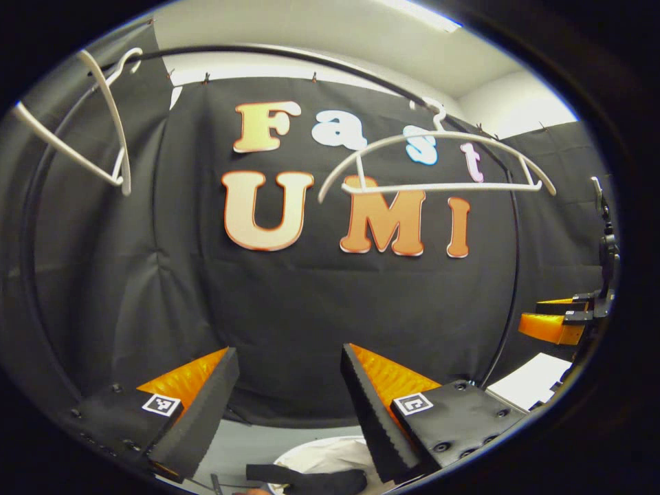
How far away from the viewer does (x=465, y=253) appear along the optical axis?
86.1 centimetres

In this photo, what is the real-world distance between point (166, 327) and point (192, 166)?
0.67 m

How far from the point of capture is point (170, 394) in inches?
2.40

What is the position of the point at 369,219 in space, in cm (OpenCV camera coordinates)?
(14.1, -11.0, 75.9)

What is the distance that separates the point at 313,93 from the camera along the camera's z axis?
78.6 cm

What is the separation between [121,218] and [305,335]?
30.78 inches

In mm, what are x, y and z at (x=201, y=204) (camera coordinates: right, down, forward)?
(-435, -173, 646)

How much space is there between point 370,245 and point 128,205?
82.1 cm

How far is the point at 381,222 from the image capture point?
2.525ft

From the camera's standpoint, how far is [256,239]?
0.68m

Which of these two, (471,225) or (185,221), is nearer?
(185,221)

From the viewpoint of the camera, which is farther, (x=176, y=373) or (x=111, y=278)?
(x=111, y=278)

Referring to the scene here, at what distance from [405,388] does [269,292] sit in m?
0.68

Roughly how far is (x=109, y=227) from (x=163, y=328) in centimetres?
43.4

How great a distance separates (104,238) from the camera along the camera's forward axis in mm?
348

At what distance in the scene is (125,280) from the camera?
1.410ft

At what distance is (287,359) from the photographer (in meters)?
0.77

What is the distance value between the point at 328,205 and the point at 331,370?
76.4cm

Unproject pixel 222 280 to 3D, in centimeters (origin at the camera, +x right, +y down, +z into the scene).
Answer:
(-36.4, 12.8, 67.8)

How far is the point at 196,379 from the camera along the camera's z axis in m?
0.08

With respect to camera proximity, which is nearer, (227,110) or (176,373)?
(176,373)

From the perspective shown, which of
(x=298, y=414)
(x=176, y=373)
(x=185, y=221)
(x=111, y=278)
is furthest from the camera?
(x=298, y=414)

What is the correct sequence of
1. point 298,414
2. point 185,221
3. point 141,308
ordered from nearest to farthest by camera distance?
point 141,308 → point 185,221 → point 298,414
